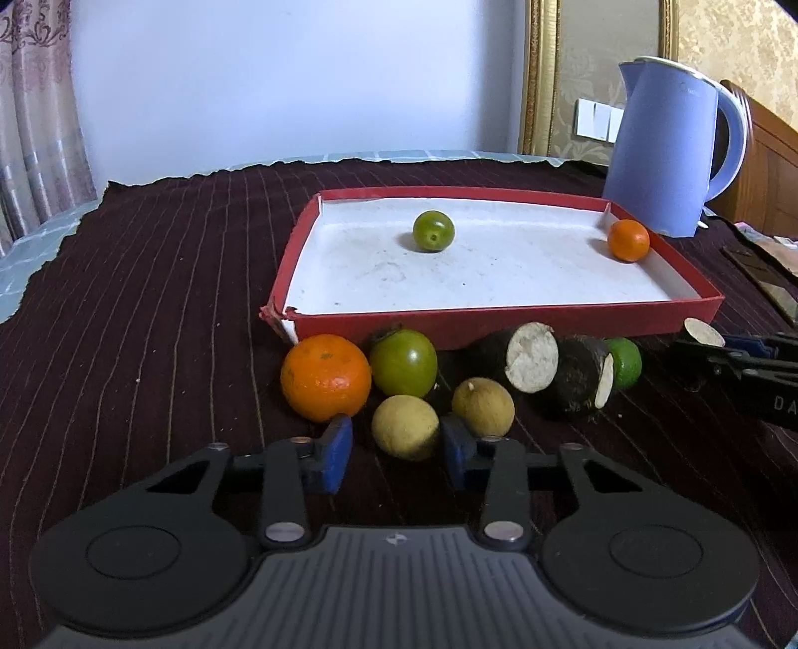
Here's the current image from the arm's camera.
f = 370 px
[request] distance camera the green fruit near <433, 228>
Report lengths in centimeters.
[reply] It's 28 centimeters away.
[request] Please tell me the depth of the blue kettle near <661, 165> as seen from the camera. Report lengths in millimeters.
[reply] It's 333 millimeters away.
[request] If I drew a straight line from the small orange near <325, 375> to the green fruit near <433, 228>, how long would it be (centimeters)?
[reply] approx 17 centimeters
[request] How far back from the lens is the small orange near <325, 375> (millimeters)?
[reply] Approximately 159 millimeters.
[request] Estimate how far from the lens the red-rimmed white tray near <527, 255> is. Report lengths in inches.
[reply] The camera is 12 inches from the red-rimmed white tray near <527, 255>.
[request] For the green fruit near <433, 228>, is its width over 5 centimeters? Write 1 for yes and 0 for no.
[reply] 0
